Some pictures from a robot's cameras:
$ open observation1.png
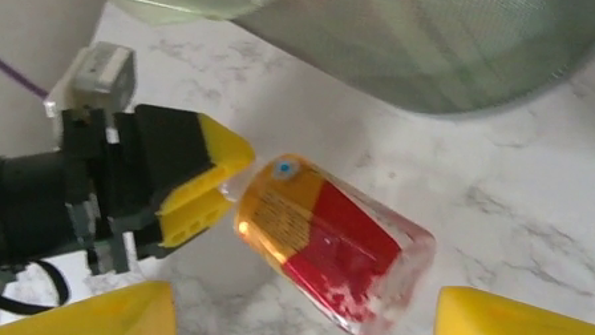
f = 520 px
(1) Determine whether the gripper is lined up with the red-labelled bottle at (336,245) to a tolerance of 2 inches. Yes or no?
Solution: No
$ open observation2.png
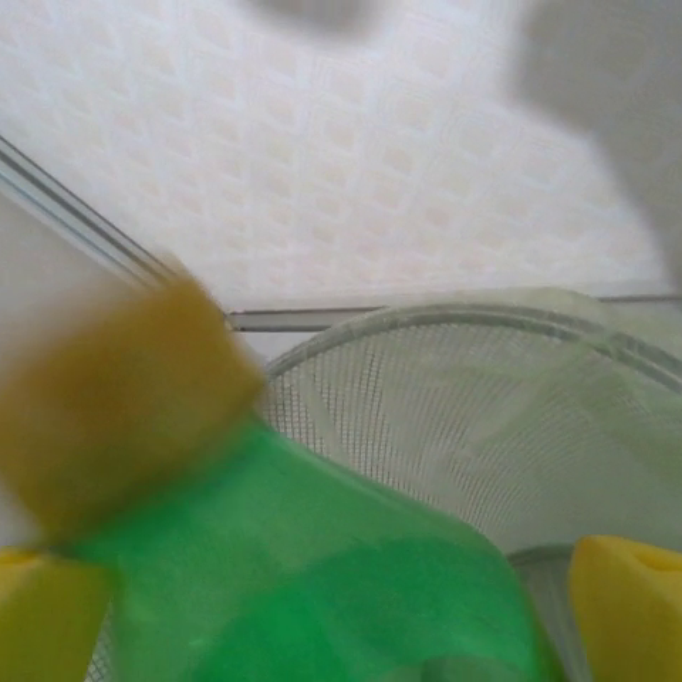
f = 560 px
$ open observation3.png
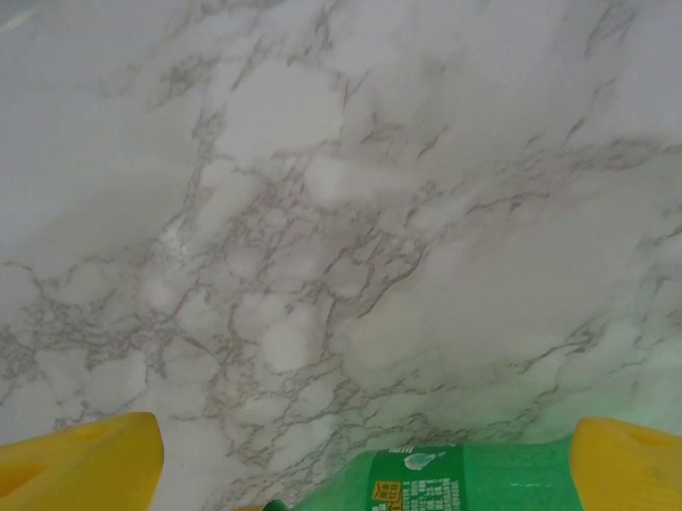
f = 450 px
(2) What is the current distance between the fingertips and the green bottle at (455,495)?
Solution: About 2.4 inches
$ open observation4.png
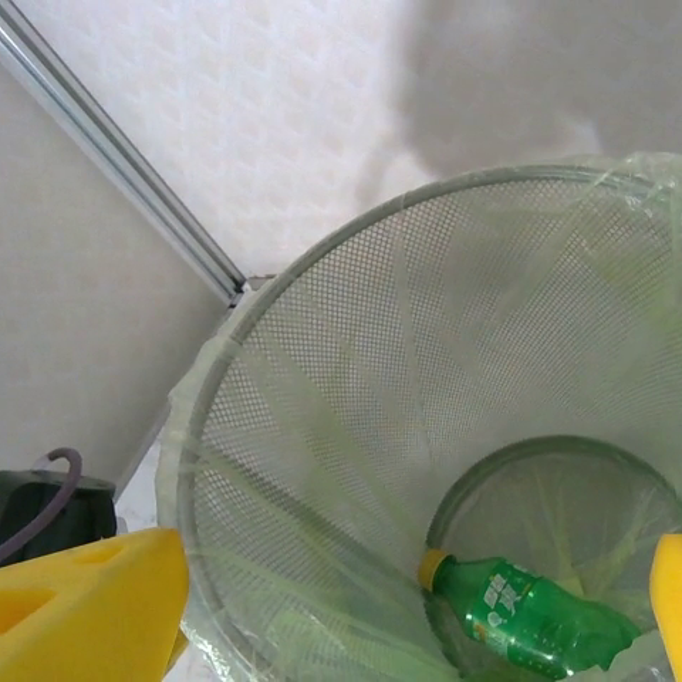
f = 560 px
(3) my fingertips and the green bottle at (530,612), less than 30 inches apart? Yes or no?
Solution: Yes
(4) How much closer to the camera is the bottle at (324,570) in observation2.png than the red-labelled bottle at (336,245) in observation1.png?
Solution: 6.0 inches
